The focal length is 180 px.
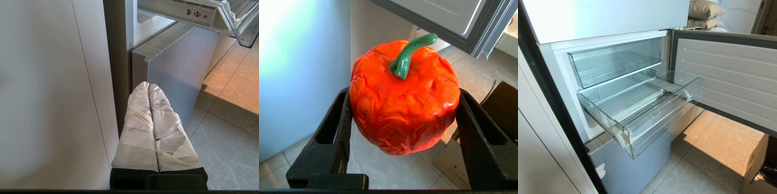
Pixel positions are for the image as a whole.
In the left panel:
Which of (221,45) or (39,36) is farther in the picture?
(221,45)

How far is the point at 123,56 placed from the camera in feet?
1.367

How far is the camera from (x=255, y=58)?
174.1 cm

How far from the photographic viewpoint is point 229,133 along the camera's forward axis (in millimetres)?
1147

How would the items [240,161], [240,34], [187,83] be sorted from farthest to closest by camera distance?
[240,161] → [187,83] → [240,34]

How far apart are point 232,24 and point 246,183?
38.40 inches

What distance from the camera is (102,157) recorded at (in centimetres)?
58.1

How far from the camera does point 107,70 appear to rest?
0.413 m

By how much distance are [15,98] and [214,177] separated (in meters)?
1.047

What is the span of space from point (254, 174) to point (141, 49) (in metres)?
1.031

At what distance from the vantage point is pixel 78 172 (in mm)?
492

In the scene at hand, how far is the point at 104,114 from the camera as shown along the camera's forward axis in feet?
1.582

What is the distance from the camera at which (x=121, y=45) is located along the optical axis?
1.311ft

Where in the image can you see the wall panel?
(27, 94)

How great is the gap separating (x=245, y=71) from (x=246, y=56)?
0.267 meters

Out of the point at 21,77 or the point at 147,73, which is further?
the point at 147,73

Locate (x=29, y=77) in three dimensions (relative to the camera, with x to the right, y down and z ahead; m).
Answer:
(-0.146, -0.028, 0.258)

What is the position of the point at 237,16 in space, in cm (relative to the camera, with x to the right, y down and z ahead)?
(20.7, -15.5, 33.3)
